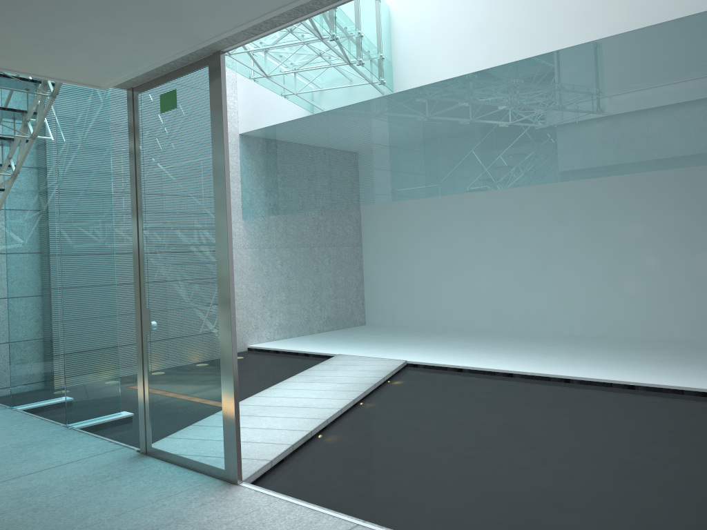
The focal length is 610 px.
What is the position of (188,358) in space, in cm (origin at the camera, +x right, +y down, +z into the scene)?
(-84, 58, 311)

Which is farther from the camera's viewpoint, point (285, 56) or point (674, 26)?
point (285, 56)

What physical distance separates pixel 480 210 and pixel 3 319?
5.57 meters

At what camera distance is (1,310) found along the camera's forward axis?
477 centimetres

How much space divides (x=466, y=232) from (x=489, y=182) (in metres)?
2.81

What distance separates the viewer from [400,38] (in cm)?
601

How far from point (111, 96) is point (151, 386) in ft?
5.56

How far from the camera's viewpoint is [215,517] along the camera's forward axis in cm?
250

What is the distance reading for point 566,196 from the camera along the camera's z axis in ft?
23.9

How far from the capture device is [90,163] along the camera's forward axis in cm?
378

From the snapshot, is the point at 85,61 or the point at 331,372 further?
the point at 331,372

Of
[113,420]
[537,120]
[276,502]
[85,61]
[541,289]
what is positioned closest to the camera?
[276,502]

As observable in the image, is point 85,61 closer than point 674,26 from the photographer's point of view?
Yes

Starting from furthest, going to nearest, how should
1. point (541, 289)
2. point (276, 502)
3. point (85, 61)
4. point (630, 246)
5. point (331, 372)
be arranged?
point (541, 289)
point (630, 246)
point (331, 372)
point (85, 61)
point (276, 502)

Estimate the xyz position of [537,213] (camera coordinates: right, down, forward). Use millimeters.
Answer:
(2261, -371, 7518)

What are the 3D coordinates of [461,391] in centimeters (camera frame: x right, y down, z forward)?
(85, 117, 482)

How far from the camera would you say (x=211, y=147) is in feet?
9.71

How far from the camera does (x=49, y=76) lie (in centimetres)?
303

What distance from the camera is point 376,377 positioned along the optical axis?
522 centimetres

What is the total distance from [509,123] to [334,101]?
6.91 ft

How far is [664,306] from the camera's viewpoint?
6.59m

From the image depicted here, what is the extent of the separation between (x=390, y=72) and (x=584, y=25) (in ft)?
6.12

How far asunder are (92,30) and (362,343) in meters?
5.43
